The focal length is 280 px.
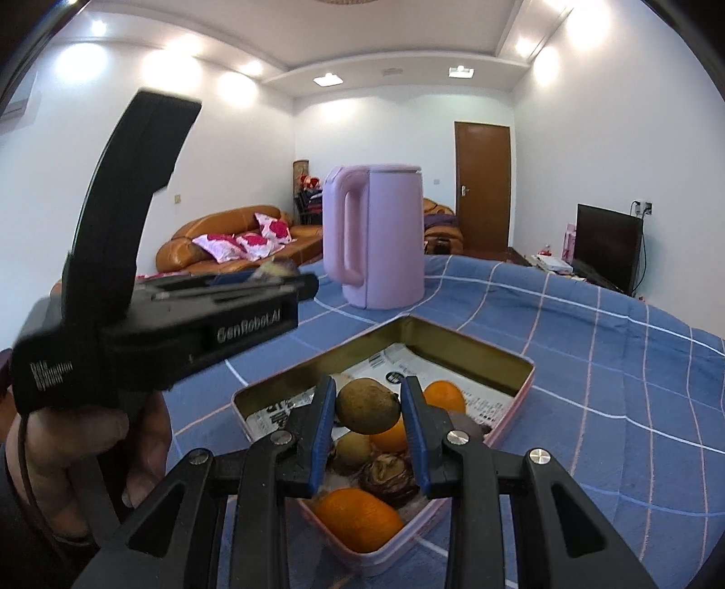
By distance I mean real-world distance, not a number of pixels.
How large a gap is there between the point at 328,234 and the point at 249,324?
0.272 metres

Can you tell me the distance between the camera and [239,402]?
184 mm

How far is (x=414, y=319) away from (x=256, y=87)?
4362 mm

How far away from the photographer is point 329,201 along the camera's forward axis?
0.327 metres

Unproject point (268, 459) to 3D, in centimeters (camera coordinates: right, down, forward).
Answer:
(-2.7, 4.1, 6.6)

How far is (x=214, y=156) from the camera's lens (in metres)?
2.484

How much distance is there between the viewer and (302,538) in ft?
0.402

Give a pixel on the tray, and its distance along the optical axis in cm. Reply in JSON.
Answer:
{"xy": [517, 376], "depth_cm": 21.3}

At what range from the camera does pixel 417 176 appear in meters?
0.366

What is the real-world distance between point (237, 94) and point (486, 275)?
3921mm

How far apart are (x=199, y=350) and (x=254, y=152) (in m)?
4.027

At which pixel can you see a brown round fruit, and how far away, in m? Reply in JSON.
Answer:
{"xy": [368, 407], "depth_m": 0.108}

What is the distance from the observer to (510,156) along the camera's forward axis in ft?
11.014

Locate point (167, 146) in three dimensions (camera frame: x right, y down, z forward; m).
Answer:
(-0.063, -0.053, 0.060)

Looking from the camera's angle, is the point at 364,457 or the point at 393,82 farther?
the point at 393,82

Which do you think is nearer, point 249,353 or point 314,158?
point 249,353

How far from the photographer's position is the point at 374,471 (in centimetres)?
15.0

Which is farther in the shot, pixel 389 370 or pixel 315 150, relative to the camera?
pixel 315 150

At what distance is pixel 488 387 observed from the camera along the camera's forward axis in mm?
239
